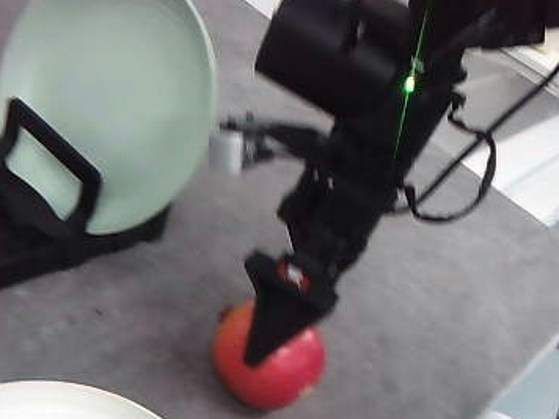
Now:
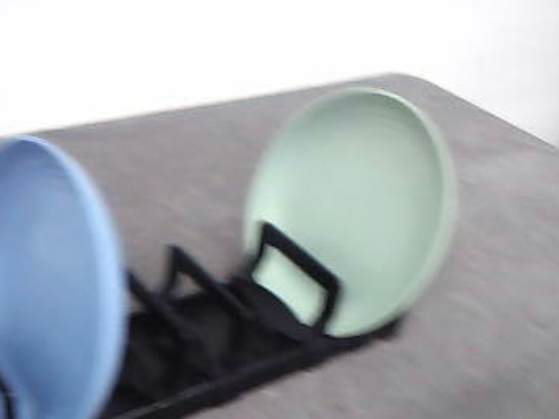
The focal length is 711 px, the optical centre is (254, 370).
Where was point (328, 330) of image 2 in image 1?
[88, 228]
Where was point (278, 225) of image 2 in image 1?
[32, 106]
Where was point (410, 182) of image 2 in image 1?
[172, 74]
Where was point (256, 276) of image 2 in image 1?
[8, 162]
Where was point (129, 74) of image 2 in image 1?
out of view
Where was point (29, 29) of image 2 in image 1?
out of view
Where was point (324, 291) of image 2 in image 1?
[82, 184]
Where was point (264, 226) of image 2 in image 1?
[12, 106]
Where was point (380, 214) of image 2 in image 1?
[142, 105]
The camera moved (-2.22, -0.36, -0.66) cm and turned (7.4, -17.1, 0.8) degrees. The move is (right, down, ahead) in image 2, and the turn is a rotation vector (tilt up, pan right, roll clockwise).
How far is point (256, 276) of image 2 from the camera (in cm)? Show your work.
In image 1: (8, 162)
Lens distortion: small
Without the rotation = (8, 162) rotated by (-7.4, 17.1, -0.8) degrees = (231, 269)
Parallax in x = 231 - 256 = -25 px
Pixels from centre = 231 - 254 = -23 px
Depth = (focal length * move right - pixels from centre * move ahead) / parallax = (711 * (-2.22) - (-23) * (-0.66)) / (-25) = (-1578.42 - 15.18) / (-25) = -1593.6 / (-25) = 63.7 cm
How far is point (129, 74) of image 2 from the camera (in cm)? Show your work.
In image 1: out of view, so can't triangulate
Depth by eye ≈ 89.1 cm
